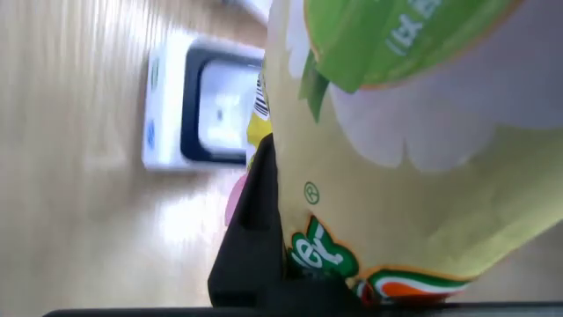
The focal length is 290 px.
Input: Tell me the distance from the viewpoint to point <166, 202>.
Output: 22.9 centimetres
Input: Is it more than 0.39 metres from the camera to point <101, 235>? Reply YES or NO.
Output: NO
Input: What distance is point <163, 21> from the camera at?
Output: 21.9 centimetres
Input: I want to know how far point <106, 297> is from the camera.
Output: 20.7 centimetres
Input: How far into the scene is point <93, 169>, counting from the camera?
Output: 19.8 centimetres
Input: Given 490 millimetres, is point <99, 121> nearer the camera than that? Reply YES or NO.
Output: YES
